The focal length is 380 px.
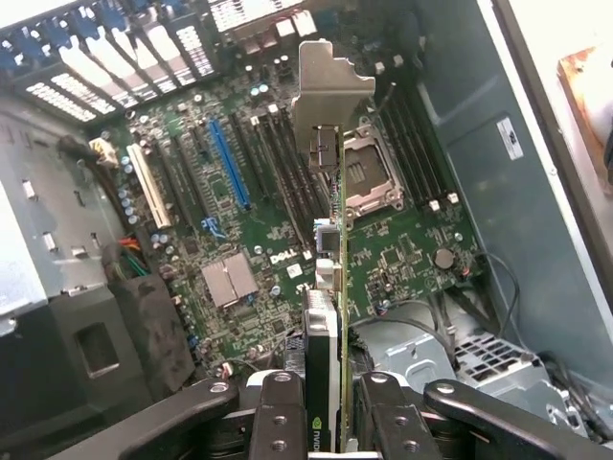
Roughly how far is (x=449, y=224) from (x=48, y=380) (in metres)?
0.36

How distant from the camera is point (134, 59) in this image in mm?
305

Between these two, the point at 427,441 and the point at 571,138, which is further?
the point at 571,138

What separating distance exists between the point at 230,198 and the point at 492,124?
9.61 inches

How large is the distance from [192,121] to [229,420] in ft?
1.12

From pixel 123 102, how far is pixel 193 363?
0.849 feet

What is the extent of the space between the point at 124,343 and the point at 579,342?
0.33m

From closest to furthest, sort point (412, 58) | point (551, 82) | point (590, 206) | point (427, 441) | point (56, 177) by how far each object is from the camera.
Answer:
1. point (427, 441)
2. point (590, 206)
3. point (56, 177)
4. point (412, 58)
5. point (551, 82)

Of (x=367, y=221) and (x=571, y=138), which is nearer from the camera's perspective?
(x=367, y=221)

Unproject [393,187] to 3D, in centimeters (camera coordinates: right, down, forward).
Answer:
(8.9, -4.8, 38.2)

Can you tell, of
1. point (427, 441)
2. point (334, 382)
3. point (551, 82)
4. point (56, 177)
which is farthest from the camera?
point (551, 82)

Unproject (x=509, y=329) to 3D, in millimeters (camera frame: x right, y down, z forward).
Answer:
(210, 98, 386)

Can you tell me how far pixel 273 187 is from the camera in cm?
38.0

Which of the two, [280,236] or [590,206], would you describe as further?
[280,236]

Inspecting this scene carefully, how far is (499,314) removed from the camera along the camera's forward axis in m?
0.40

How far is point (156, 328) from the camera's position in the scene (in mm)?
304

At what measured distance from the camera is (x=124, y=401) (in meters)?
0.25

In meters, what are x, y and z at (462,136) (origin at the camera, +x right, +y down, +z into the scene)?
(0.143, -0.090, 0.344)

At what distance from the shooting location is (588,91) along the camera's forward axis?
1.332 feet

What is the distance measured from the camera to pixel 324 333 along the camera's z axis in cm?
12.5

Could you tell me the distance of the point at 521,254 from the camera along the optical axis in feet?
1.04

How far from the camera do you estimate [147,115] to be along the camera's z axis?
1.246 feet

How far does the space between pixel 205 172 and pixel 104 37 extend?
0.14 meters
